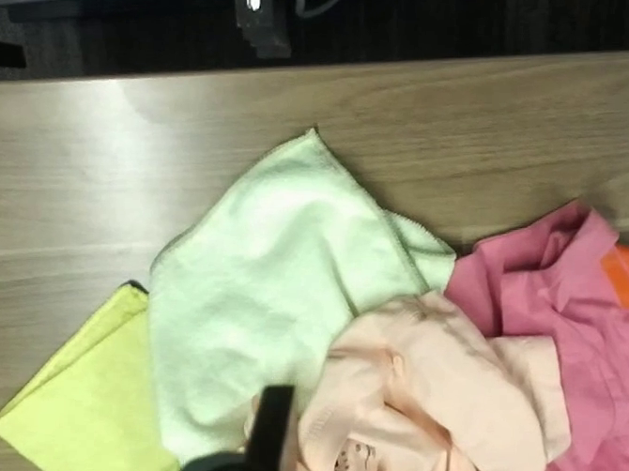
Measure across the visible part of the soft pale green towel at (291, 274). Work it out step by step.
True span: about 18.5 cm
Opposite edges: (157, 388), (376, 204)
Span in the image = sqrt((376 - 157)^2 + (388 - 204)^2) = 286 px
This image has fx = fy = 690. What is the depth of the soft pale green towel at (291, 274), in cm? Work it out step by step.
Distance = focal length * true span / span in the image = 690 * 18.5 / 286 = 44.6 cm
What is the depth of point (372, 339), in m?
0.445
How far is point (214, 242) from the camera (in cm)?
46.6
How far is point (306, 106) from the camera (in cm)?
44.1
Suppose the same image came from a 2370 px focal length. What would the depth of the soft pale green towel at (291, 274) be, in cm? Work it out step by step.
Distance = focal length * true span / span in the image = 2370 * 18.5 / 286 = 153.3 cm
